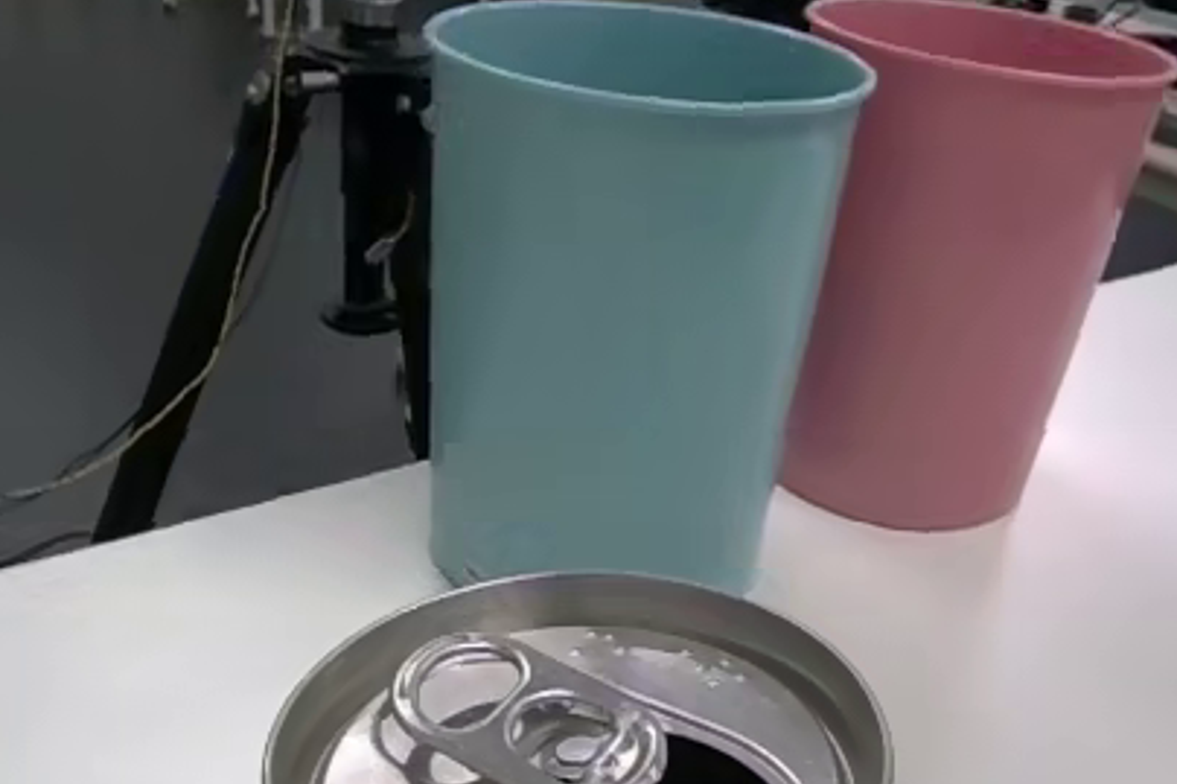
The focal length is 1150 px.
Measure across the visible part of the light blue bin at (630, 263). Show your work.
Actual size ≈ 14.1 cm
Edge pixels: (436, 288), (814, 300)
Size in the image = √((814 - 436)² + (300 - 288)²) = 378 px
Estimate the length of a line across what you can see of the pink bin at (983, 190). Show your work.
Actual size ≈ 26.5 cm
Edge pixels: (918, 527), (998, 9)
Size in the image = √((998 - 918)² + (527 - 9)²) = 524 px
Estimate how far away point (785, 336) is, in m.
0.420
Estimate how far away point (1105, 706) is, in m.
0.451
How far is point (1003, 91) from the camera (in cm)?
44.5
